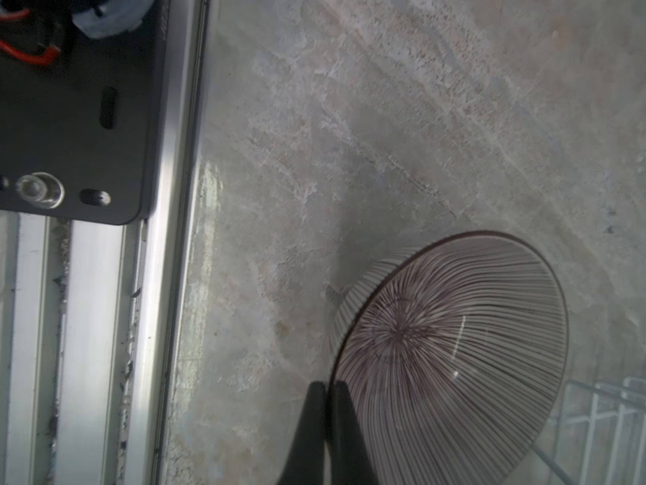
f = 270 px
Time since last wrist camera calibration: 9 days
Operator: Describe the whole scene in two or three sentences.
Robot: The view looks down on a mottled grey, stone-like surface, with a round bowl with fine radial lines at the lower right and dark gripper fingers at its rim. Silvery metal profiles run along the left side, with a black plate bolted on top and a red wire near the upper corner. Part of a pale wire rack shows at the lower right edge.
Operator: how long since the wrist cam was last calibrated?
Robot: It was last calibrated 9 days ago.
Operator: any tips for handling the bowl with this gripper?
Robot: Pinch the rim gently but firmly and keep the bowl steady so it doesn't twist or slip.
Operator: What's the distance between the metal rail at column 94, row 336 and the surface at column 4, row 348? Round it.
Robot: 0.03 m.
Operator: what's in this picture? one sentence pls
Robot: A dark gripper at the rim of a striped bowl over a mottled grey surface, with metal profiles and a black plate on the left.
